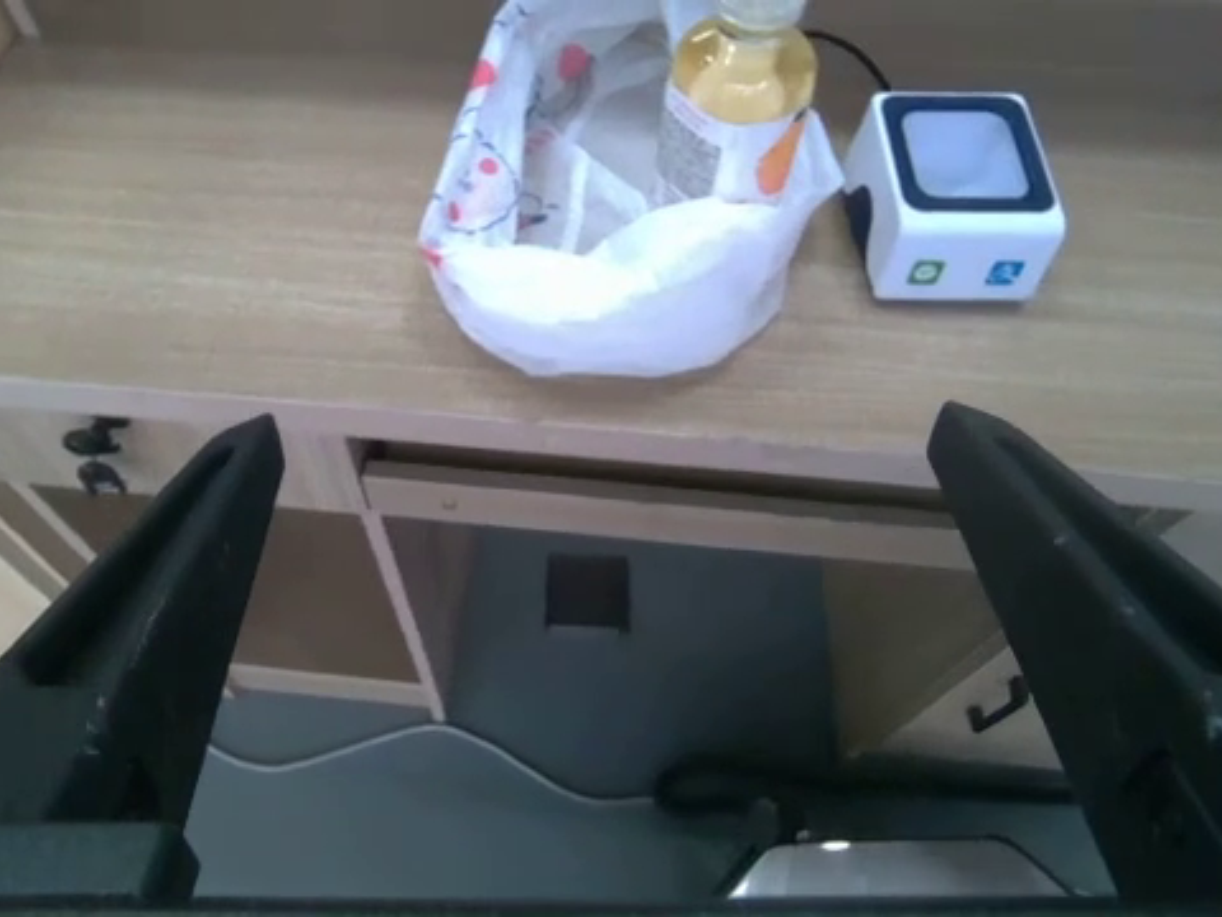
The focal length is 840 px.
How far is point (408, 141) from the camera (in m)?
0.573
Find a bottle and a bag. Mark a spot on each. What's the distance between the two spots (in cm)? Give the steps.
Bottle: at (747, 62), depth ~ 37.5 cm
Bag: at (594, 284), depth ~ 41.1 cm
Offset in the image plane ~ 11.3 cm
Depth offset = 41.1 - 37.5 = 3.6 cm
Distance = sqrt(offset in the image plane**2 + depth offset**2) = sqrt(11.3**2 + 3.6**2) = 11.9 cm
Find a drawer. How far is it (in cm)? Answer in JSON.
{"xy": [1, 441], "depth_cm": 53.9}
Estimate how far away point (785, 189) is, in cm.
44.4
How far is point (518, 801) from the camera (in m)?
1.021
